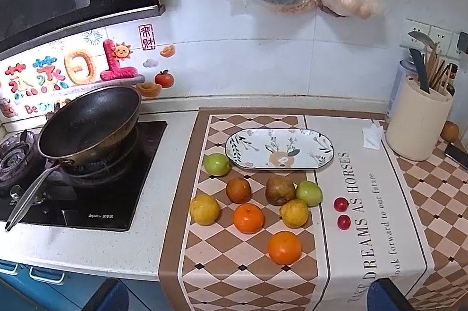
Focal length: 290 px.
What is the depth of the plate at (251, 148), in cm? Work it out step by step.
Physical span ≈ 28.2 cm
Opposite edges: (225, 149), (333, 149)
Span in the image = 333 - 225 = 108 px
Depth = focal length * physical span / span in the image = 290 * 28.2 / 108 = 75.7 cm
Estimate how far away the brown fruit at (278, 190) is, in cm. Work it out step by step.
Physical span ≈ 6.3 cm
Opposite edges: (265, 190), (295, 190)
Span in the image = 295 - 265 = 30 px
Depth = focal length * physical span / span in the image = 290 * 6.3 / 30 = 60.9 cm
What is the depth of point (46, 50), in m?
0.69
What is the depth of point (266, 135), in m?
0.79
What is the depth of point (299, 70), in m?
0.80
